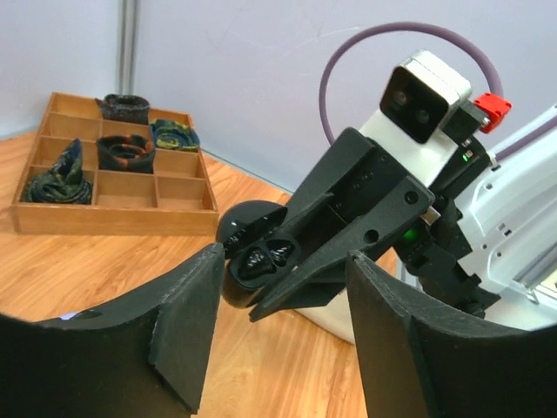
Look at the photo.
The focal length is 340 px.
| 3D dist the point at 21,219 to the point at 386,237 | 448mm. |
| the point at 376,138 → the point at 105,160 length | 441mm. |
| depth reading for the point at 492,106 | 200mm. |
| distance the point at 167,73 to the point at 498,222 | 730mm. |
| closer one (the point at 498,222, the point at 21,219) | The point at 498,222. |
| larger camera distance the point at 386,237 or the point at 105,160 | The point at 105,160. |
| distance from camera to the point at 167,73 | 776mm. |
